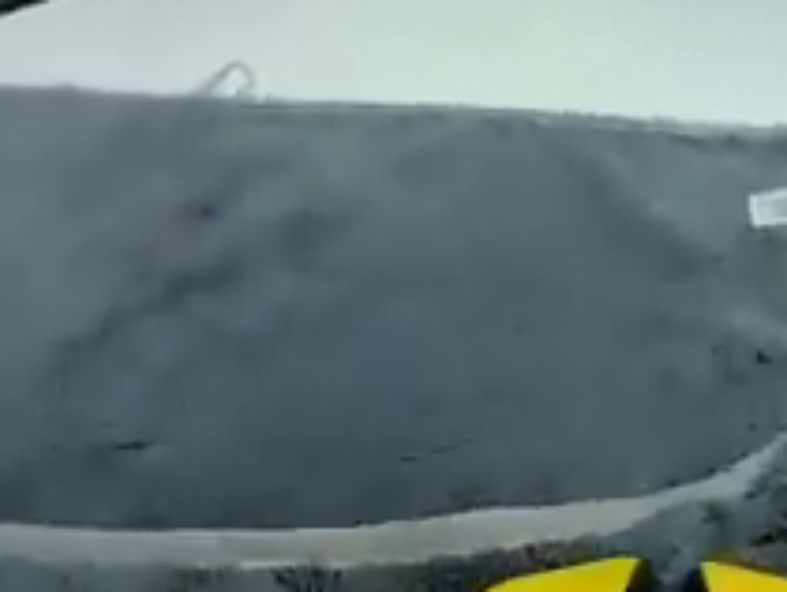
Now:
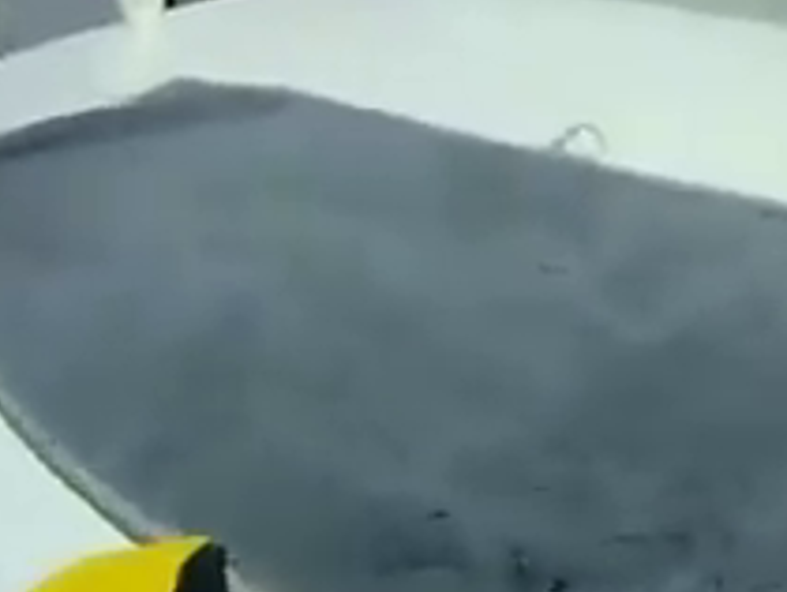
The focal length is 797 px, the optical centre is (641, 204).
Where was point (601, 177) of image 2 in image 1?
[248, 112]
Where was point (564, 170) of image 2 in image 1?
[220, 111]
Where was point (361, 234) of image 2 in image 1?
[0, 196]
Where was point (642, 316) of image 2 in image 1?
[219, 230]
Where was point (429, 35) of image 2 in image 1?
[163, 22]
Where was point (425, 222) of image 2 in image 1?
[61, 177]
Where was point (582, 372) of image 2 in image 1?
[131, 289]
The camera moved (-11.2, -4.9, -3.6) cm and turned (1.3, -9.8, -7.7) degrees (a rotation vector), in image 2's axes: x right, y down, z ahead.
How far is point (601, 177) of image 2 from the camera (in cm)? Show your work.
Same point in image 1: (248, 112)
Lens distortion: too large to triangulate
Estimated depth ~ 46.0 cm
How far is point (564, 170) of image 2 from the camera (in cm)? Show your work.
Same point in image 1: (220, 111)
Lens distortion: too large to triangulate
Estimated depth ~ 46.8 cm
